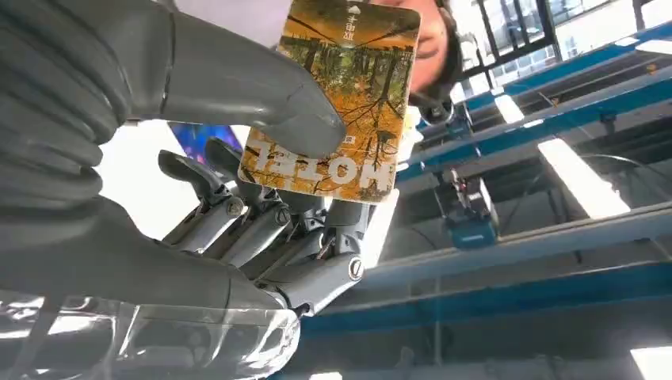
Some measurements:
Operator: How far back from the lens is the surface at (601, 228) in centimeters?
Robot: around 193 centimeters
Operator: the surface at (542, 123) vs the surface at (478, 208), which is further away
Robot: the surface at (542, 123)
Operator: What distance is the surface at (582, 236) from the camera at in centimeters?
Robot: around 198 centimeters
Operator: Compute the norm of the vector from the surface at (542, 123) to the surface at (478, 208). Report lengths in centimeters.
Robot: around 240 centimeters
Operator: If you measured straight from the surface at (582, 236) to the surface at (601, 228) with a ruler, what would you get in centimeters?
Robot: around 10 centimeters
